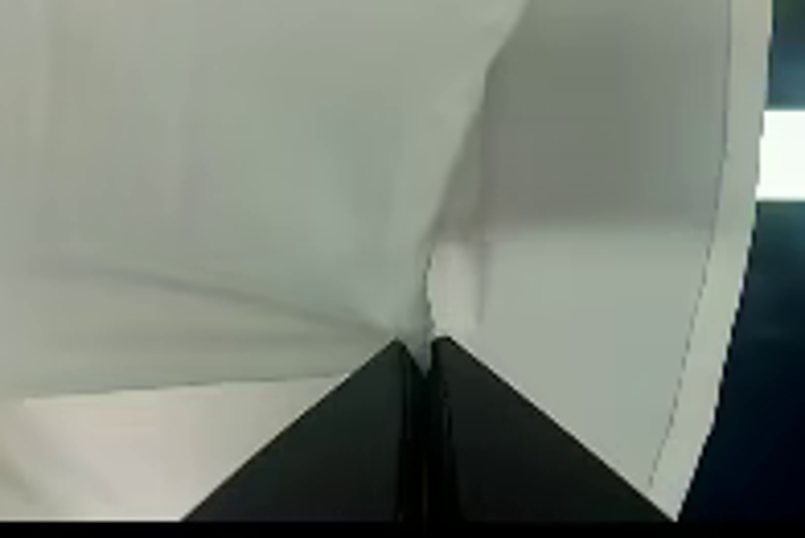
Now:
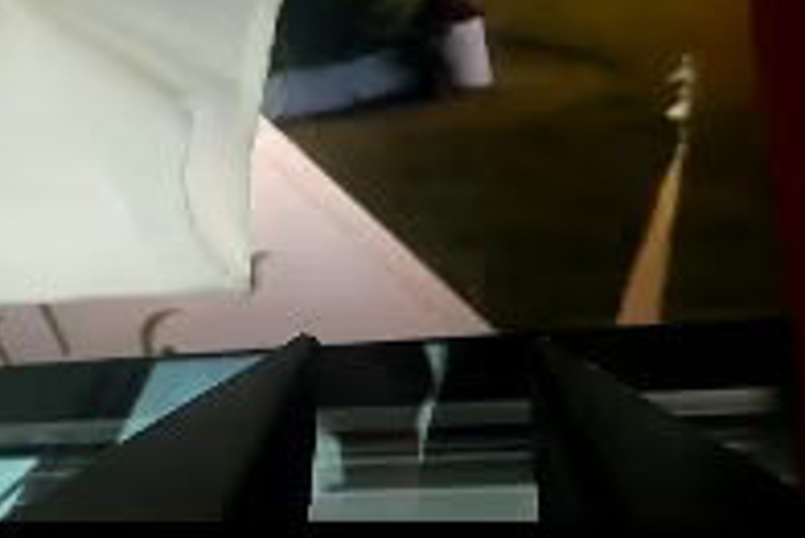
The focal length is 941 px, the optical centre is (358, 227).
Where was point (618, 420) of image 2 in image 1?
on the gripper
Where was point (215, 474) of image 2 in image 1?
on the gripper
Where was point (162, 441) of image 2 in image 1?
on the gripper
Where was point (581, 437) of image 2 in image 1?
on the gripper
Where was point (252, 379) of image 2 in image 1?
on the gripper
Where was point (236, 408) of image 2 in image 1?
on the gripper
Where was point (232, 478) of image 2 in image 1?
on the gripper
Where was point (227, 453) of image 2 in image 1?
on the gripper
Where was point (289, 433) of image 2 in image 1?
on the gripper
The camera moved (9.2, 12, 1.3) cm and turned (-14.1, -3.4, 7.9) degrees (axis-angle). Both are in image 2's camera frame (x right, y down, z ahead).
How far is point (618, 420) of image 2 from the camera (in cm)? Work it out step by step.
In image 1: it moves with the camera, so can't triangulate
Depth ≈ 12.9 cm
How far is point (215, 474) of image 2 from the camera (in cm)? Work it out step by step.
In image 1: it moves with the camera, so can't triangulate
Depth ≈ 11.8 cm
